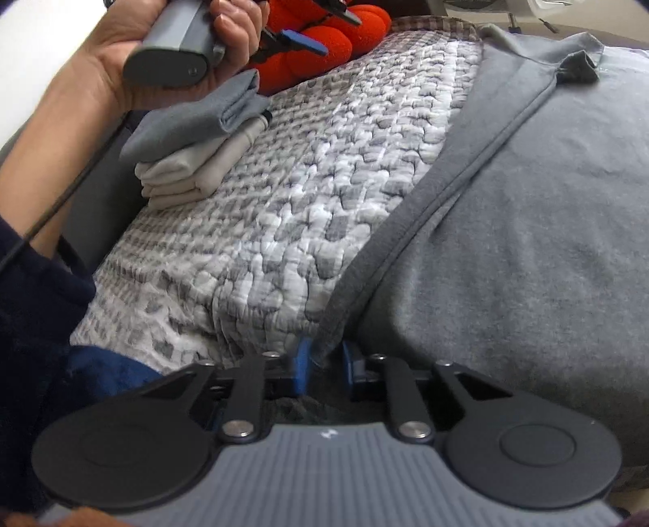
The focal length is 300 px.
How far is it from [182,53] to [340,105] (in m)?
0.269

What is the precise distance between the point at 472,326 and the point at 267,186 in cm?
26.0

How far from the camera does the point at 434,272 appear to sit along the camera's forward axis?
14.6cm

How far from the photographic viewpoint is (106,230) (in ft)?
1.640

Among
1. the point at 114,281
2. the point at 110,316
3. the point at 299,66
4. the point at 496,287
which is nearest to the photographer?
the point at 496,287

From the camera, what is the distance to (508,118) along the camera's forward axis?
0.596 feet

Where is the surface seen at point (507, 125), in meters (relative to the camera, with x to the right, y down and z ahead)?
(0.136, -0.108, 0.178)

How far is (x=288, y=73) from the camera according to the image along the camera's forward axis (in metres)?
0.507

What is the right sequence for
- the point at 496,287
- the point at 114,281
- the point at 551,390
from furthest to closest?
1. the point at 114,281
2. the point at 496,287
3. the point at 551,390

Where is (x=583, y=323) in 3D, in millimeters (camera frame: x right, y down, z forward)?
(108, 23, 91)

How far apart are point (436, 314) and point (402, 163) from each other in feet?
0.408

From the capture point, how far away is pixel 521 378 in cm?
9.5

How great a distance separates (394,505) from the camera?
0.039 m

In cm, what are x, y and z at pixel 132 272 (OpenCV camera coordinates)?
(-27.3, 0.5, 36.3)

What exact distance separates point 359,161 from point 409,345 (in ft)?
0.524

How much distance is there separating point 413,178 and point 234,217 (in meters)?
0.192

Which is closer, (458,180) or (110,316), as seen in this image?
(458,180)

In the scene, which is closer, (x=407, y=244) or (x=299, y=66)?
(x=407, y=244)

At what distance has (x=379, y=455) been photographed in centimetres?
5.2

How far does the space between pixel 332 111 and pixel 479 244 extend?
30.6 cm

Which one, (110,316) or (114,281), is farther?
(114,281)

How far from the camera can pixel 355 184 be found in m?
0.217

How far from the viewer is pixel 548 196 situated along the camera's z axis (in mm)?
132
